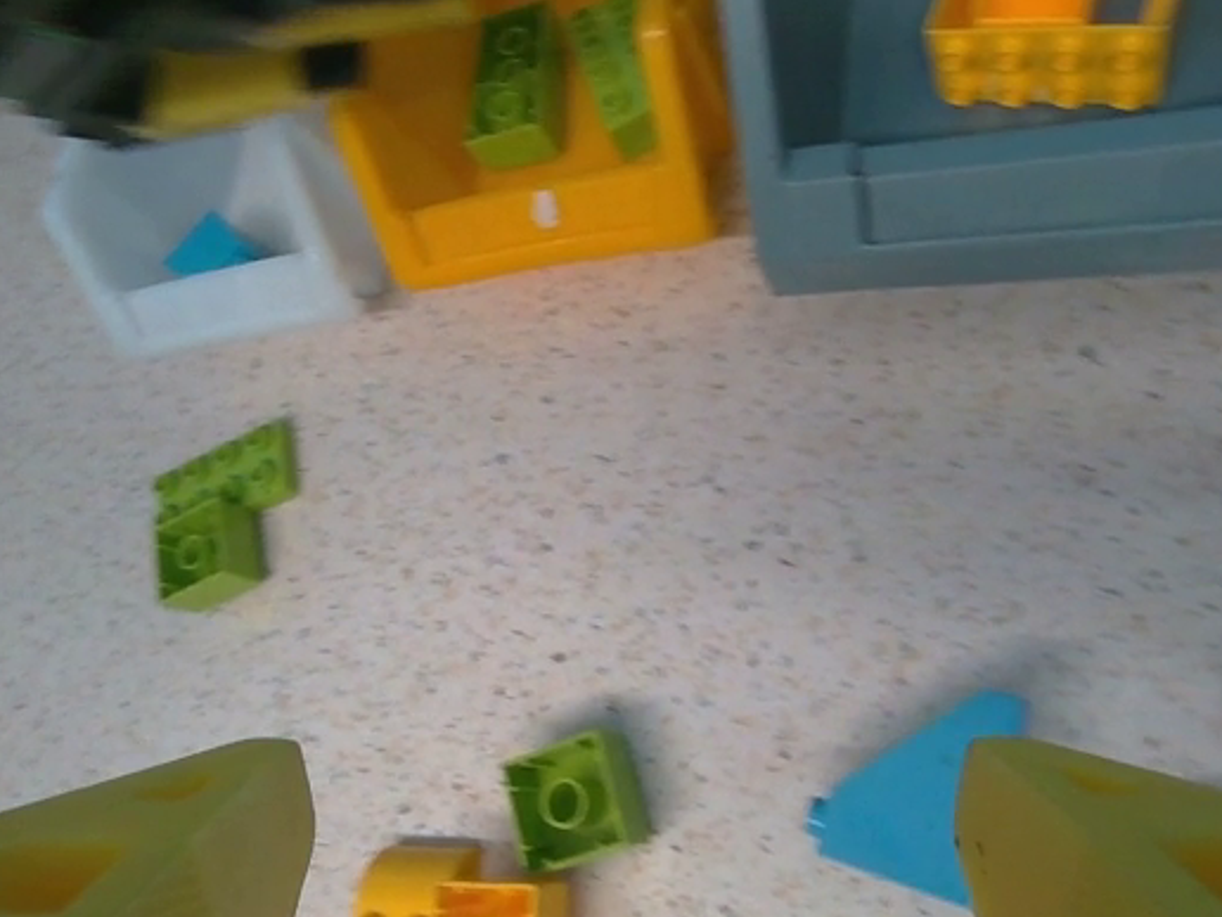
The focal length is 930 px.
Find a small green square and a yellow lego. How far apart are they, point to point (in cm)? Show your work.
Small green square: at (574, 792), depth ≈ 26.1 cm
Yellow lego: at (1017, 39), depth ≈ 26.9 cm
Gap across the image ≈ 25.2 cm
Depth gap = 26.9 - 26.1 = 0.8 cm
Distance = sqrt(gap across the image^2 + depth gap^2) = sqrt(25.2^2 + 0.8^2) = 25.2 cm
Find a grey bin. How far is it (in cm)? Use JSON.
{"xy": [884, 183], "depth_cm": 24.1}
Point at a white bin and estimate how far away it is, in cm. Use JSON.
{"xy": [121, 207], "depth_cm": 37.8}
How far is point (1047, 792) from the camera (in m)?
0.076
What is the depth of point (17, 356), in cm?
46.4
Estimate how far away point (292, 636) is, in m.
0.337
